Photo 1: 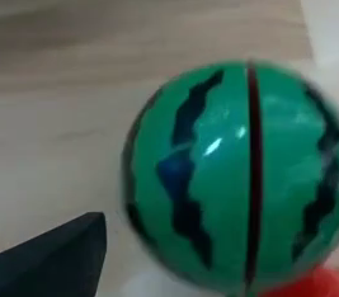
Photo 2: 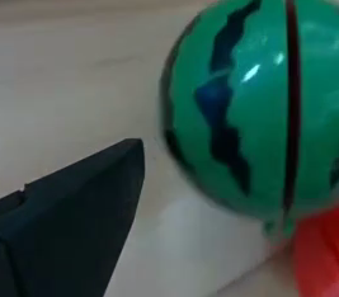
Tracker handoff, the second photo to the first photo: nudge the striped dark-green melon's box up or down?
down
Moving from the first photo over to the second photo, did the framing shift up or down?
down
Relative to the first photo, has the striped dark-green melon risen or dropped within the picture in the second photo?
risen
